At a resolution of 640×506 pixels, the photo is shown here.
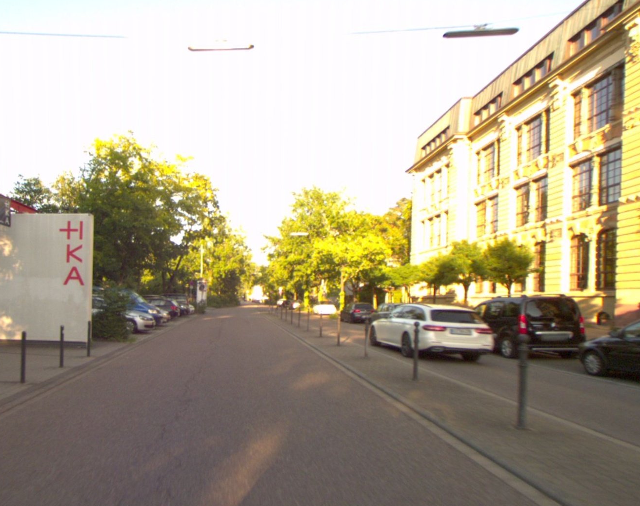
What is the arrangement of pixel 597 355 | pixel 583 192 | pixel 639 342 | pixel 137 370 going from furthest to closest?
1. pixel 583 192
2. pixel 597 355
3. pixel 639 342
4. pixel 137 370

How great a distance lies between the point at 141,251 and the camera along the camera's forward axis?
3039 cm

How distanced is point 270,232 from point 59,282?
3743 cm

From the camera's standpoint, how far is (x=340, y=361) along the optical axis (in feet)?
36.0

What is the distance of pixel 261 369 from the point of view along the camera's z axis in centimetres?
961

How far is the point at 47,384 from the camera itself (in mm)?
7154

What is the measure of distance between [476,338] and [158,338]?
11.4m

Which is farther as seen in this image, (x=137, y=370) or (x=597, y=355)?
(x=597, y=355)

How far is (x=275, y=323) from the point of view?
25043 mm

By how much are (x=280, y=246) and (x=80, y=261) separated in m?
34.3

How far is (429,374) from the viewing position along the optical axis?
10.4 metres

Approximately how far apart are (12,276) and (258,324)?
14920 mm

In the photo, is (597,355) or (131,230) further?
(131,230)

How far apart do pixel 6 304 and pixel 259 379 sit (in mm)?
8401

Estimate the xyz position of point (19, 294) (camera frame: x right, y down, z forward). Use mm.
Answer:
(-8766, 1116, 11237)

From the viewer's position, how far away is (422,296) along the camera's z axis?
5234cm

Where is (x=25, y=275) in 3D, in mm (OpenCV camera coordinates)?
(-8586, 560, 11315)

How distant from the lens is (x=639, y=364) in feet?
33.9

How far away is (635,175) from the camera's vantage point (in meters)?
28.5

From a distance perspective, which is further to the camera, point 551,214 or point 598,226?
point 551,214

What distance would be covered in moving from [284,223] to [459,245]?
20.8 m

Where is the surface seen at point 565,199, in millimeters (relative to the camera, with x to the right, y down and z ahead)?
(14658, -3098, 34091)

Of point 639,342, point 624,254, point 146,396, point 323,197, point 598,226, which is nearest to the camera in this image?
point 146,396
